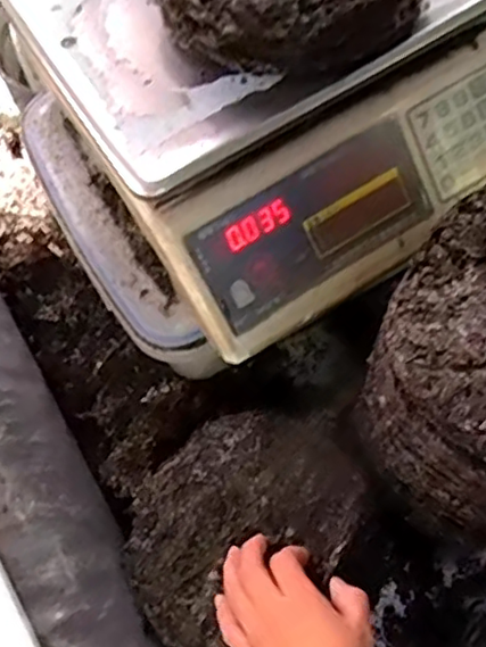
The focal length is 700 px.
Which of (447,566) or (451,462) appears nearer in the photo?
(451,462)

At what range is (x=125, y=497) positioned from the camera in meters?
0.635

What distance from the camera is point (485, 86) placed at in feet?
1.763

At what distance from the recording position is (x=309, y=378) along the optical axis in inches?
27.58

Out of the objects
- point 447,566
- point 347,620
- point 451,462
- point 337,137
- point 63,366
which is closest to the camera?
point 451,462

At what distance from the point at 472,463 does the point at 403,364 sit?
0.068m

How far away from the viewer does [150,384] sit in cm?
69.5

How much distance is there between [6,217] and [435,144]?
0.487 m

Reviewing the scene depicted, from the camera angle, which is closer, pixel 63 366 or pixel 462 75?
pixel 462 75

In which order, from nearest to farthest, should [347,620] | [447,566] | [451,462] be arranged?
[451,462] < [347,620] < [447,566]

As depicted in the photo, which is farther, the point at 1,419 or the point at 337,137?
the point at 1,419

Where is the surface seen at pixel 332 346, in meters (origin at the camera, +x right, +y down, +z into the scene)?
(0.092, 0.025, 0.714)

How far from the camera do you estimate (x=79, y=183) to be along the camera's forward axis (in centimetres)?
61.9

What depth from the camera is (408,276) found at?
433 millimetres

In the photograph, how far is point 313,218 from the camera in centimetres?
52.1

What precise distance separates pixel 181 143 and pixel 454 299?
0.202 metres

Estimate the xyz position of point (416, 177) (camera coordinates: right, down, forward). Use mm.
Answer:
(131, -109, 536)

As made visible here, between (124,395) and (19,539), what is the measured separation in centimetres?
20.5

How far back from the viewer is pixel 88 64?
0.500 metres

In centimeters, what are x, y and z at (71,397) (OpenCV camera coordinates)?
(-16.8, 7.4, 68.5)

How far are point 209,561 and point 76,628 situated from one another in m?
0.109

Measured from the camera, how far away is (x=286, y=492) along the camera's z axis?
542mm

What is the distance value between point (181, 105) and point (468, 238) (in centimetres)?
21.0
